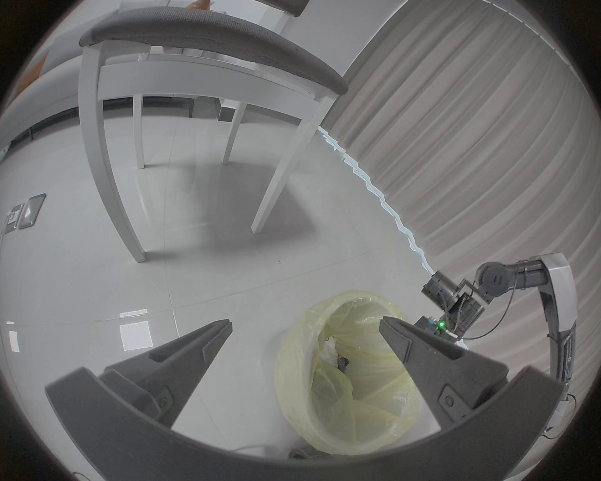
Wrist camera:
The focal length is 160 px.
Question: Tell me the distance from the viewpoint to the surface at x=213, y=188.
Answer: 51.4 cm

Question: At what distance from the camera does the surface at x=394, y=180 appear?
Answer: 124.8 cm

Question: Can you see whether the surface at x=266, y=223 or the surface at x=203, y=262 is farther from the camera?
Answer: The surface at x=266, y=223

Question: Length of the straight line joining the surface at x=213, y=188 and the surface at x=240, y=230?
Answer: 19.7 cm

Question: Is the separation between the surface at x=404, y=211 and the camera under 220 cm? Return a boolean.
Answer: True

